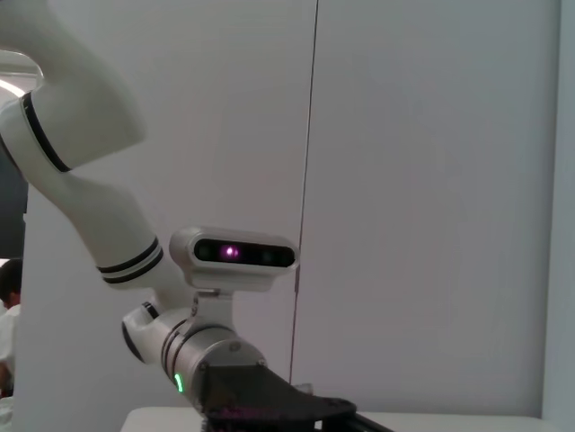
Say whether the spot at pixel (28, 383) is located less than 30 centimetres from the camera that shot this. no
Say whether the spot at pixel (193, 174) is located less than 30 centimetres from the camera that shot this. no
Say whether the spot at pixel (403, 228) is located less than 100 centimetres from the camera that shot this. yes
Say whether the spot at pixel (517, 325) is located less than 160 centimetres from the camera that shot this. yes
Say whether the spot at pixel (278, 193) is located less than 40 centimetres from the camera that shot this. no
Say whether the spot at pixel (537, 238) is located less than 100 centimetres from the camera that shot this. yes
